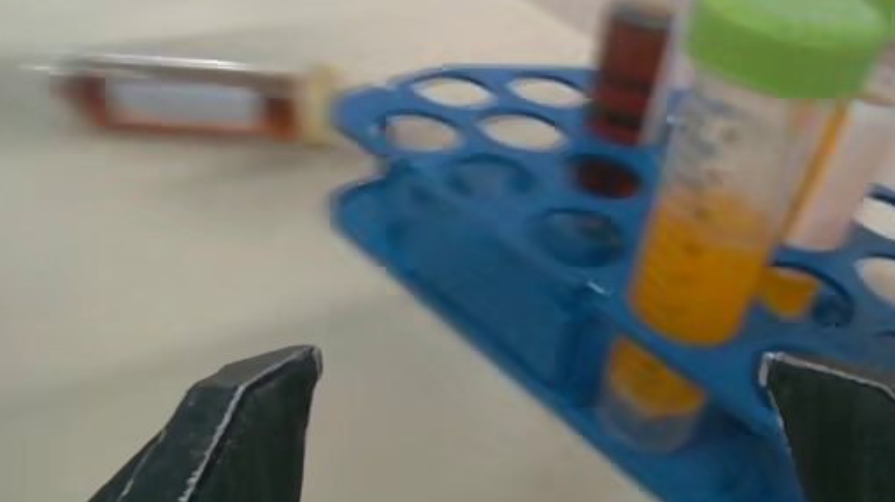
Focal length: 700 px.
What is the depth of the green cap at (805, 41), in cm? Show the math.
True span ≈ 3.2 cm
Edge pixels: (693, 16), (875, 57)
Apparent span = √((875 - 693)² + (57 - 16)²) = 187 px
Distance from the camera = focal length × true span / apparent span = 700 × 3.2 / 187 = 12.0 cm
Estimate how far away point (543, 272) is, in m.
0.177
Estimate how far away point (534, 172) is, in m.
0.211
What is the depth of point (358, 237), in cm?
24.6
